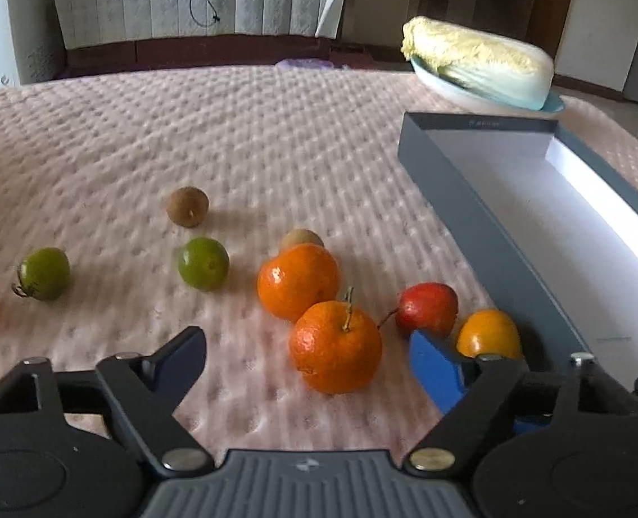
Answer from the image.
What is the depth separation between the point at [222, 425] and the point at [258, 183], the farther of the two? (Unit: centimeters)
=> 12.6 centimetres
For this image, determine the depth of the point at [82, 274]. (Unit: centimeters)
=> 20.9 centimetres
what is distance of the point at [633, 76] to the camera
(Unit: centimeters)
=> 227.7 centimetres
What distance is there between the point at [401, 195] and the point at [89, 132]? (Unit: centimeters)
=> 27.3 centimetres
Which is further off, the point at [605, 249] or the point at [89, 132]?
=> the point at [89, 132]
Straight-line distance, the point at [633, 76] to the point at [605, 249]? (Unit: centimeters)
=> 324.6 centimetres
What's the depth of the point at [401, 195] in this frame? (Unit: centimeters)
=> 29.6 centimetres
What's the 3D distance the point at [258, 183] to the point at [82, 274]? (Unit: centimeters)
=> 13.5 centimetres
